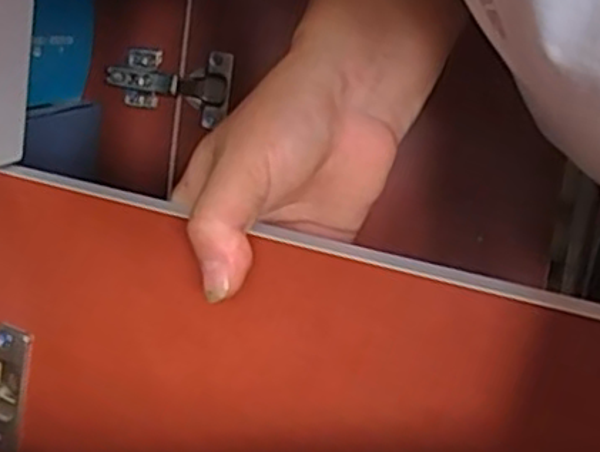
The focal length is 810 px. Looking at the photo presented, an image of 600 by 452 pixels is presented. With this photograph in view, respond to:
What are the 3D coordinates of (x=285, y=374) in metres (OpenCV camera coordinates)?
(-0.006, 0.053, 0.301)

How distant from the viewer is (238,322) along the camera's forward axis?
30.7cm

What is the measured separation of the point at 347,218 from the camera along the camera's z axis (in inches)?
13.61

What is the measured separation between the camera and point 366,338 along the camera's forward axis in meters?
0.289

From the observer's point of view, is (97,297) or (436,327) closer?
(436,327)

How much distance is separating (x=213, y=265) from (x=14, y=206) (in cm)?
11.0

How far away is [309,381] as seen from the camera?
0.979 feet

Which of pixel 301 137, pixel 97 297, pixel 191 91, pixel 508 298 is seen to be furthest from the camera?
pixel 191 91

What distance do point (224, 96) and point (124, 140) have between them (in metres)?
0.093

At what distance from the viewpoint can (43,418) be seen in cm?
35.8

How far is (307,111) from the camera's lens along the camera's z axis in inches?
11.95

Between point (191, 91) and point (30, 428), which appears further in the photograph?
point (191, 91)

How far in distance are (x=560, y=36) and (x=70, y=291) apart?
219 mm

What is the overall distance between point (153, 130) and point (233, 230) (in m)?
0.379

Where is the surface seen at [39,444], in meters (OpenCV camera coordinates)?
(-0.117, 0.097, 0.362)

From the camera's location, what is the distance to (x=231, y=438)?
1.026 feet

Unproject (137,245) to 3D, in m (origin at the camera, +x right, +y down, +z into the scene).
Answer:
(-0.064, 0.008, 0.318)

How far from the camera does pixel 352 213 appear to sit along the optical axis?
0.344m

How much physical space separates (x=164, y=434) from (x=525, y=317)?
14.9cm

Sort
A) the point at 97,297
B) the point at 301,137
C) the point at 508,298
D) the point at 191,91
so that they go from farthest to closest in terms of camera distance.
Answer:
the point at 191,91 > the point at 97,297 > the point at 301,137 > the point at 508,298

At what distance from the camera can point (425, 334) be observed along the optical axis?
0.917ft

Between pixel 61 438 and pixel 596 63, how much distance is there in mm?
265

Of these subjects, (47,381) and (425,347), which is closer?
(425,347)
